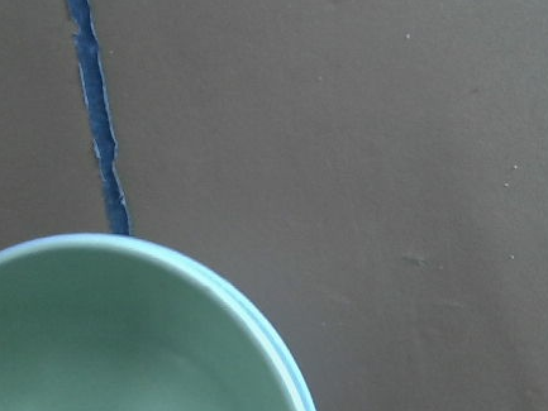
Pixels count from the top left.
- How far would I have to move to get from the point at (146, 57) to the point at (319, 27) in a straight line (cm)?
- About 7.1 cm, straight-line.
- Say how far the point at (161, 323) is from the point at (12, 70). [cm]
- Best guess: 12.6 cm.
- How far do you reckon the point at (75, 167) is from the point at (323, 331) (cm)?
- Looks like 11.8 cm.
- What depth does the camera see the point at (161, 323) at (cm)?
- I'd say 20.0 cm.
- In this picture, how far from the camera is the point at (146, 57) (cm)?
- Roughly 23.5 cm.
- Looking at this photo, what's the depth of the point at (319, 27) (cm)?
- Looks like 22.9 cm.
